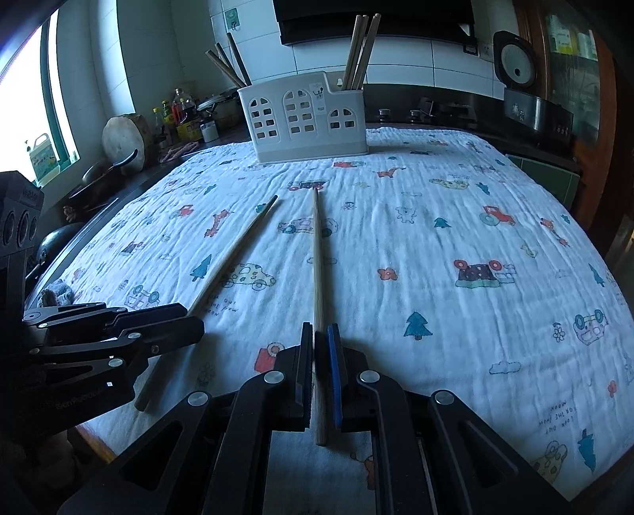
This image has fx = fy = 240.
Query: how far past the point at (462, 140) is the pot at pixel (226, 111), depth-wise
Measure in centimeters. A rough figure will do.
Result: 52cm
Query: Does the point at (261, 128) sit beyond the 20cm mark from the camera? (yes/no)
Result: Yes
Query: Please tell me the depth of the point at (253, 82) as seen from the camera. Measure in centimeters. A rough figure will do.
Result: 96cm
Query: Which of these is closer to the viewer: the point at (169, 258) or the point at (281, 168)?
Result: The point at (169, 258)
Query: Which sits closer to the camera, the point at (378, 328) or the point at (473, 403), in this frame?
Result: The point at (473, 403)
